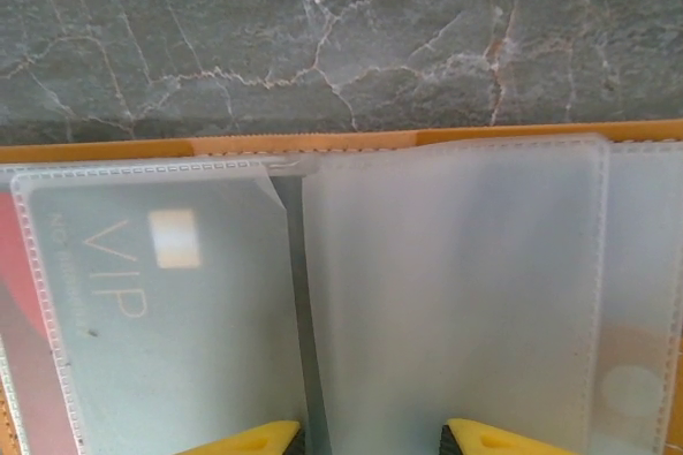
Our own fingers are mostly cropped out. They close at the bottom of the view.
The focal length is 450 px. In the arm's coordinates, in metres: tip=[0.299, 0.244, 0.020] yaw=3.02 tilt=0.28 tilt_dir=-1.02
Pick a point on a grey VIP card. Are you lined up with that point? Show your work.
Grey VIP card: at (161, 331)
Where the gripper would land: (375, 438)
Offset right in the image ≈ -0.042 m
Offset up in the image ≈ 0.023 m
Image right, in the arm's axes = (cos(yaw), sin(yaw)) = (cos(3.02), sin(3.02)) = (-0.993, 0.121)
Image up, in the arm's axes = (-sin(yaw), cos(yaw)) = (-0.121, -0.993)
Move = offset right × image right + offset up × image up = -0.042 × (-0.993, 0.121) + 0.023 × (-0.121, -0.993) = (0.039, -0.028) m
Goal = tip + move = (0.299, 0.244) + (0.039, -0.028) = (0.338, 0.216) m
Length of the move = √(0.039² + (-0.028)²) = 0.048 m
Lined up (within 0.02 m)? 0.048 ≥ 0.02, so no
